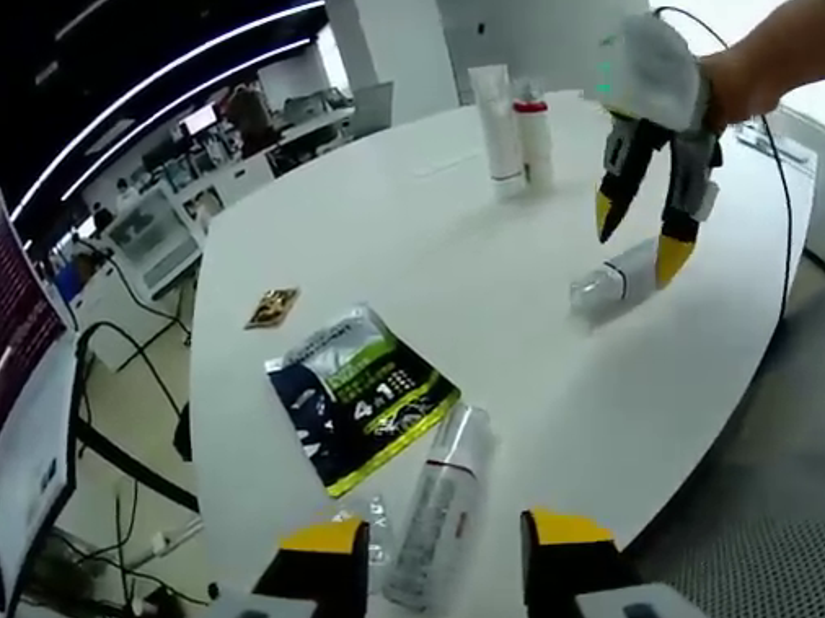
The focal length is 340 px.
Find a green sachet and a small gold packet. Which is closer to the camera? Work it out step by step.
Green sachet: pixel (356, 393), depth ≈ 26.2 cm
Small gold packet: pixel (268, 307), depth ≈ 37.7 cm
Depths: 26.2 < 37.7
Closer: green sachet
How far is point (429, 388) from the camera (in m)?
0.25
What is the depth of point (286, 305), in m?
0.37
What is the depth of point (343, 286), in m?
0.37
